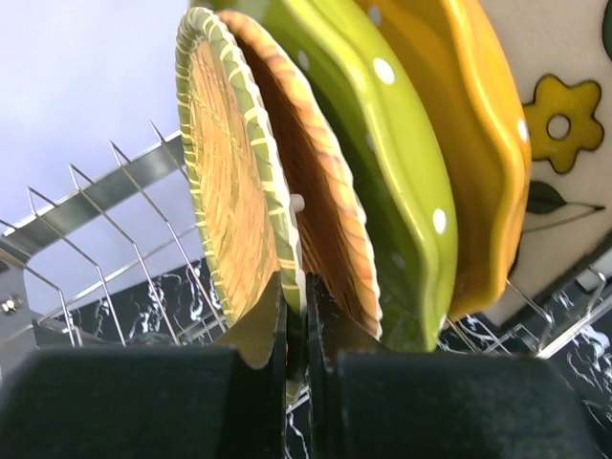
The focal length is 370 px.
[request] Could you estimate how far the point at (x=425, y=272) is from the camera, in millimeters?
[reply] about 107 millimeters
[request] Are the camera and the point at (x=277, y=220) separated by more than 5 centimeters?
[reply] yep
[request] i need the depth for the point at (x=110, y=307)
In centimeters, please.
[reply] about 63.4 centimeters
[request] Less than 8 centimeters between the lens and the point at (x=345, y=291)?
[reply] nope
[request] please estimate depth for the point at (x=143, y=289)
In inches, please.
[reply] about 25.5 inches
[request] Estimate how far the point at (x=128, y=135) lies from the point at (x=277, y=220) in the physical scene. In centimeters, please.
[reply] about 39.0 centimeters
